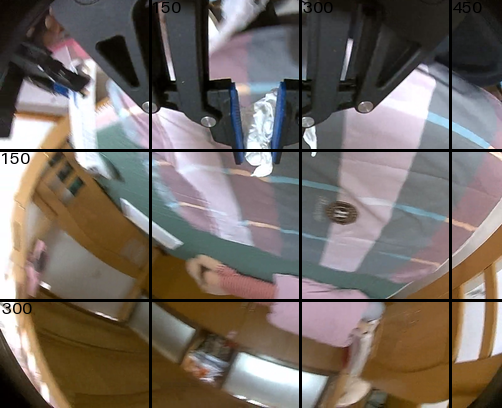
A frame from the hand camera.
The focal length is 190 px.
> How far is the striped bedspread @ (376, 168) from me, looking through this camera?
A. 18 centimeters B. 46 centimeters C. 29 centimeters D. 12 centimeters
C.
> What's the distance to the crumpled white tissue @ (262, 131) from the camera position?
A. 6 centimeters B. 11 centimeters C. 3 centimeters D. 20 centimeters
B.
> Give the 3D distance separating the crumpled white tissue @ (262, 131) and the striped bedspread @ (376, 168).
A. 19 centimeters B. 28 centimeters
B.
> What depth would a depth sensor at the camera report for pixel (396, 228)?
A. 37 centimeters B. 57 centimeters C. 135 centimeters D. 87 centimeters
A.
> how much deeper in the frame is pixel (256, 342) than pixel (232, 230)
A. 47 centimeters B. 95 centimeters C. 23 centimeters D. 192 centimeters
A.
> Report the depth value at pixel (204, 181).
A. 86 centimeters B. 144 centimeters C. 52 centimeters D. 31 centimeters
C.
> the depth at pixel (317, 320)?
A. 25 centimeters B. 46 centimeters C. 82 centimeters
C.
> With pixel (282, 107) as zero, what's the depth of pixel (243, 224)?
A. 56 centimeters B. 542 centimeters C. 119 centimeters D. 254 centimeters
A.
